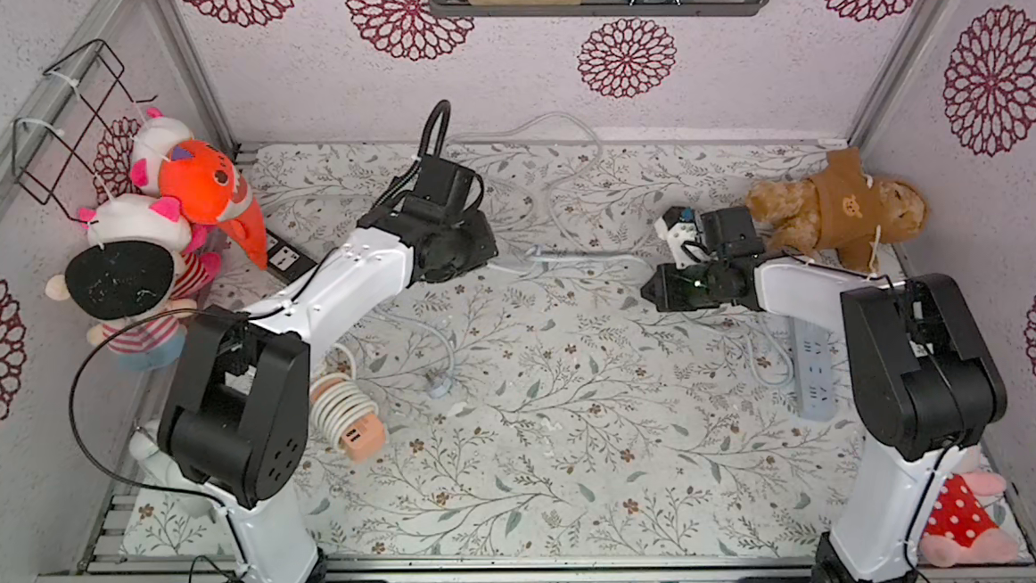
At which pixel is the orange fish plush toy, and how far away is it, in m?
(205, 186), 0.906 m
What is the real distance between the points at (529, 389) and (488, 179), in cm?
40.2
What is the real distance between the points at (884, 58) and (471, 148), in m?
0.738
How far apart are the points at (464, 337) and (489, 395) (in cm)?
10.0
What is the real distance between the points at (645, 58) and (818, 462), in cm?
67.8
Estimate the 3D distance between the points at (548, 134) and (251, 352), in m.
0.840
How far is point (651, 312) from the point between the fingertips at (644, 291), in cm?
3.8
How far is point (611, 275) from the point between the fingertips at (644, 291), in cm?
7.0
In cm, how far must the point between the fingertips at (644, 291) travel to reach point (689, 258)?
11.3
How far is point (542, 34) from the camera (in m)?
1.113
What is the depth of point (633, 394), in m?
0.931
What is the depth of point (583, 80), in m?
1.188
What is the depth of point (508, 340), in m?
0.987
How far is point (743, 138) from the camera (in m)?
1.283
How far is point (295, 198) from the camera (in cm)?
116.4
